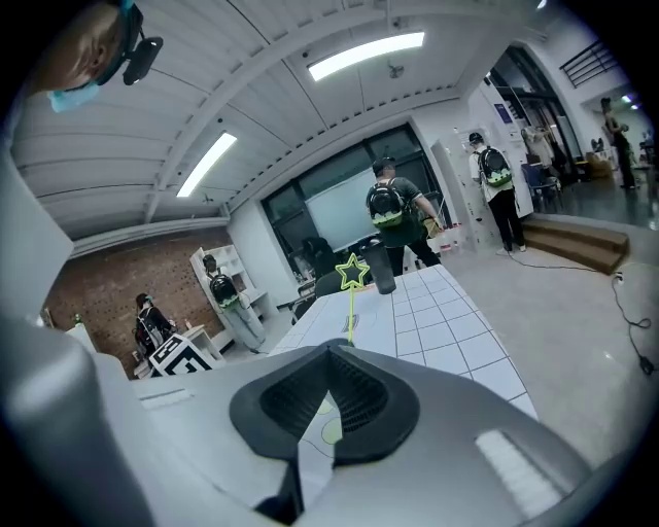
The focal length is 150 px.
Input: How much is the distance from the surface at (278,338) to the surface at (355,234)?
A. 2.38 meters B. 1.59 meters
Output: A
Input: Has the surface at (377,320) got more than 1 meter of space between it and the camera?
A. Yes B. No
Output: B
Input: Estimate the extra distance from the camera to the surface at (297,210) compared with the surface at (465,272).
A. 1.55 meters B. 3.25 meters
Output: A
